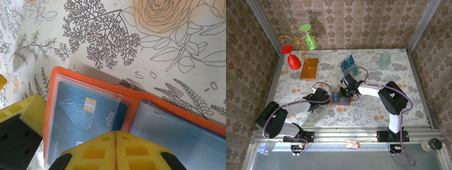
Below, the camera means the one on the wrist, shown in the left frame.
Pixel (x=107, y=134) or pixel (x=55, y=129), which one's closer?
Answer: Looks like pixel (x=107, y=134).
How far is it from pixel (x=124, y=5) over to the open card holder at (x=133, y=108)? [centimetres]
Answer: Roughly 7.3 centimetres.
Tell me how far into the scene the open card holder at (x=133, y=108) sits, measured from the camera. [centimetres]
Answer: It's about 9.7 centimetres away.
